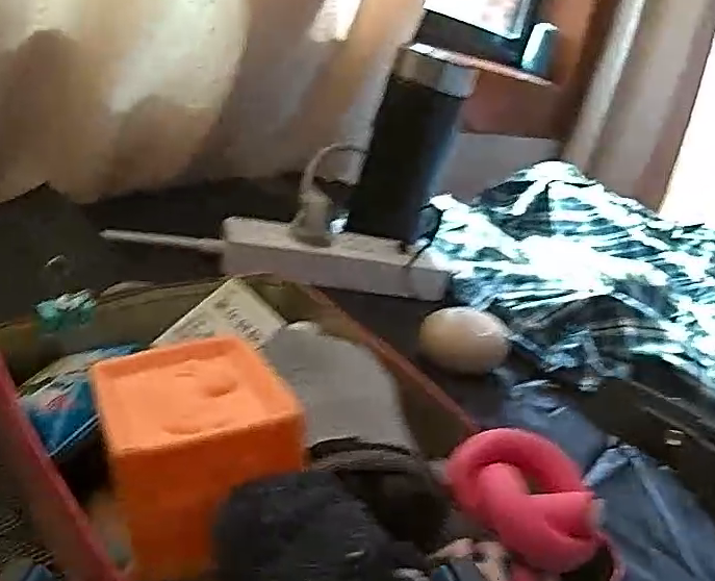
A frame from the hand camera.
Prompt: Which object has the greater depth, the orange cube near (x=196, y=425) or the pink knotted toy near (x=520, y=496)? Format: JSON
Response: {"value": "pink knotted toy"}

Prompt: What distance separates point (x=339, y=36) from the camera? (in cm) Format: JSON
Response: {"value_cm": 65.2}

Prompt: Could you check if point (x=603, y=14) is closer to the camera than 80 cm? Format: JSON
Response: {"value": false}

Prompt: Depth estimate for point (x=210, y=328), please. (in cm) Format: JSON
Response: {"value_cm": 27.3}

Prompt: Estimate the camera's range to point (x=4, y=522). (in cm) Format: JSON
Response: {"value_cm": 22.2}

